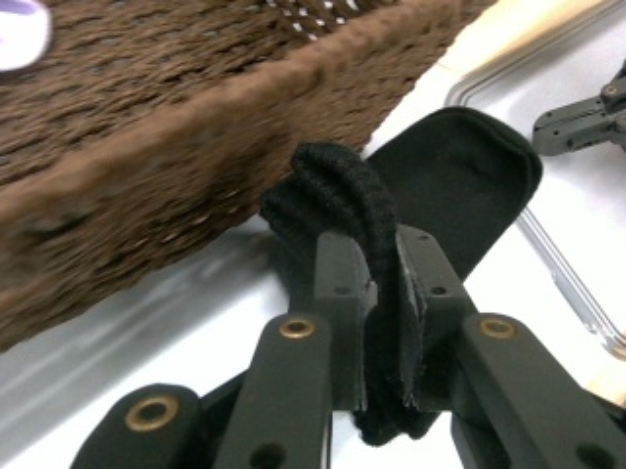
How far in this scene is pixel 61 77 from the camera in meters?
0.19

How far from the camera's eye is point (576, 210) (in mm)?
264

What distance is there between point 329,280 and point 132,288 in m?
0.13

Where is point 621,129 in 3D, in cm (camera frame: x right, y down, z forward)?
(17.4, -5.9, 22.9)

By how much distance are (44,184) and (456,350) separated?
0.08 metres

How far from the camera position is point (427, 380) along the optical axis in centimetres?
7.6

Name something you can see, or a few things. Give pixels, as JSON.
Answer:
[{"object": "black sock", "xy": [450, 180]}]

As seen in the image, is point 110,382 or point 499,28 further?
point 499,28

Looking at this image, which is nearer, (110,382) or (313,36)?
(110,382)

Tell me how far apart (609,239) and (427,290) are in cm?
26.0

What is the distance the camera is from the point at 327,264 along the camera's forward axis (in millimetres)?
84

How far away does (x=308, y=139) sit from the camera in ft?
0.54

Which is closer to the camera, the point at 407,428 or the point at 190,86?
the point at 407,428

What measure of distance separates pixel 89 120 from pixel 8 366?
104 mm

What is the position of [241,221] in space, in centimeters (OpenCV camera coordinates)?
(-3.2, -0.6, 19.2)

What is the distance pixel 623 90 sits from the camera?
9.44 inches

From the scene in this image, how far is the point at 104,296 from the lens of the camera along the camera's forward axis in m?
0.16

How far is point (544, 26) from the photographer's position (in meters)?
0.31
